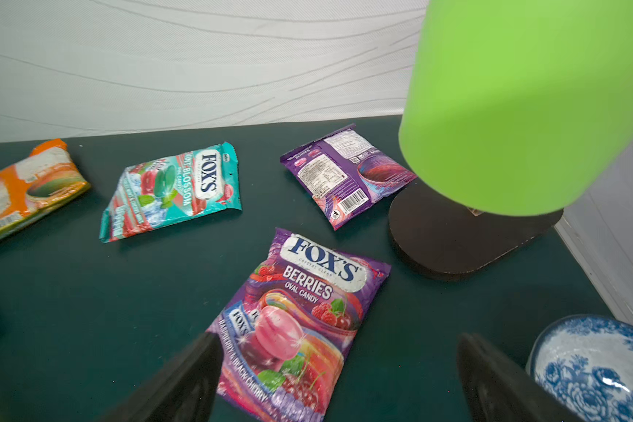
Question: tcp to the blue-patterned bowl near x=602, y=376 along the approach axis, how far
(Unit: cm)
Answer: Around 5.2 cm

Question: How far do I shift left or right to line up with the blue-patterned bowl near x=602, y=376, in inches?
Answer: Right: 7.9 in

